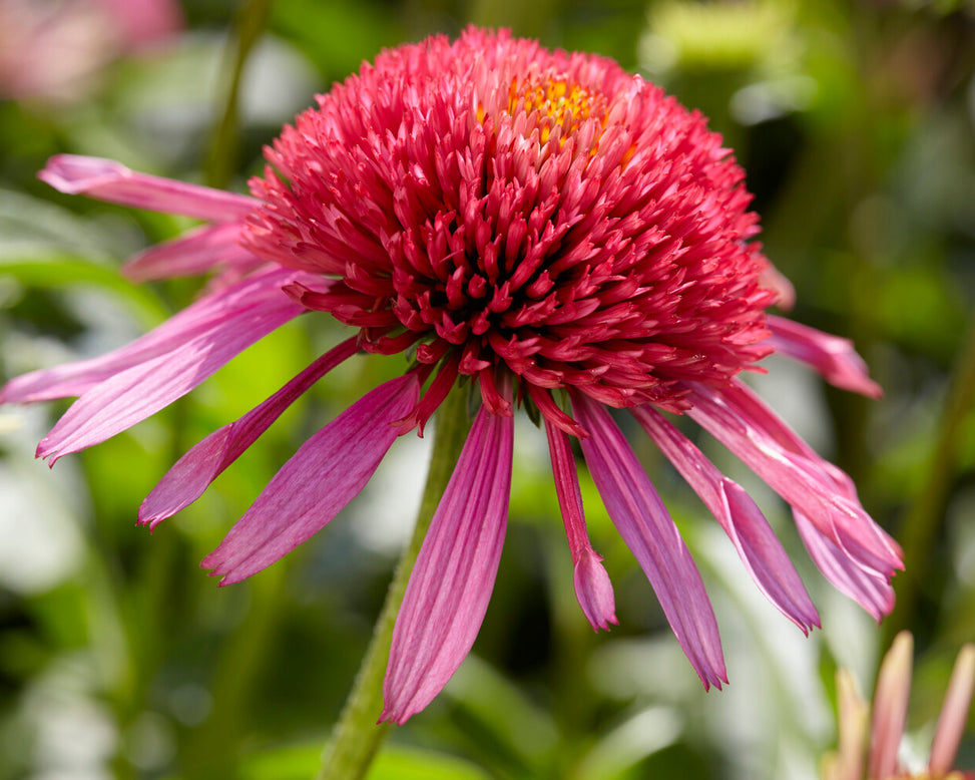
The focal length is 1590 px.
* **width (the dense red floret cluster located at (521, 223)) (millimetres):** 47
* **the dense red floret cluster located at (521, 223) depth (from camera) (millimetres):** 140
